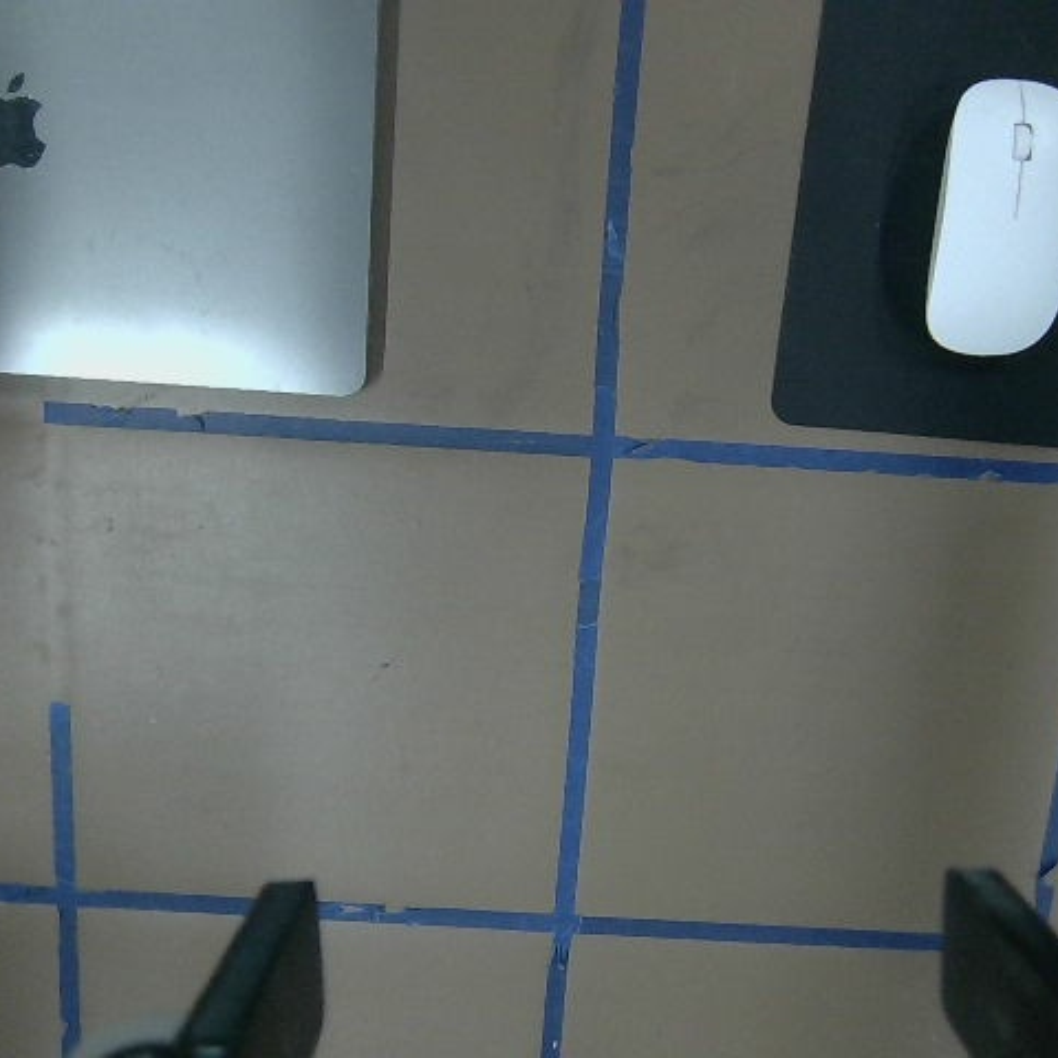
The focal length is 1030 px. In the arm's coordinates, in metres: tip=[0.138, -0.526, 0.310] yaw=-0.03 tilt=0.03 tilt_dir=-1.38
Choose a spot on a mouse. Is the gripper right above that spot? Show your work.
Mouse: pixel (1017, 153)
Going straight down, the gripper lands at: (572, 560)
Gap right in the picture: about 0.184 m
Gap up in the picture: about 0.171 m
Picture right, in the arm's axes = (cos(yaw), sin(yaw)) = (cos(-0.03), sin(-0.03)) = (1.000, -0.030)
Picture up, in the arm's axes = (-sin(yaw), cos(yaw)) = (0.030, 1.000)
Move = gap right * picture right + gap up * picture up = 0.184 * (1.000, -0.030) + 0.171 * (0.030, 1.000) = (0.189, 0.165) m
Goal = tip + move = (0.138, -0.526) + (0.189, 0.165) = (0.327, -0.361) m
Distance to move = sqrt(0.189^2 + 0.165^2) = 0.251 m
Lined up (within 0.02 m)? 0.251 >= 0.02, so no
